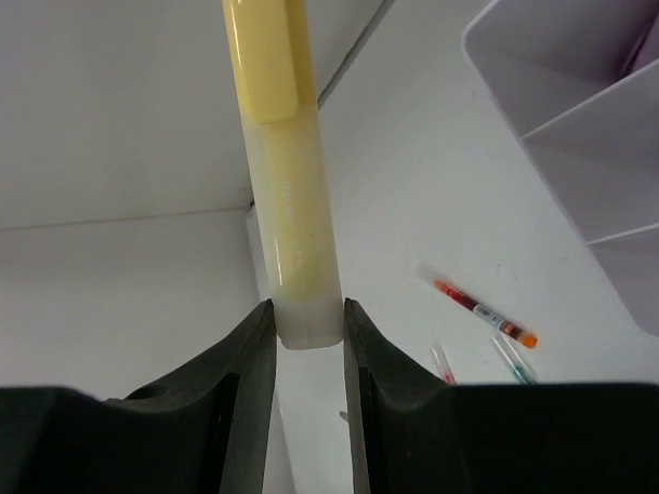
Measured from the camera, point (466, 132) is 36.6 cm away.
The camera is separated from point (216, 402) by 6.7 cm.
Between point (285, 202) and point (181, 315), the lens is nearest to point (285, 202).
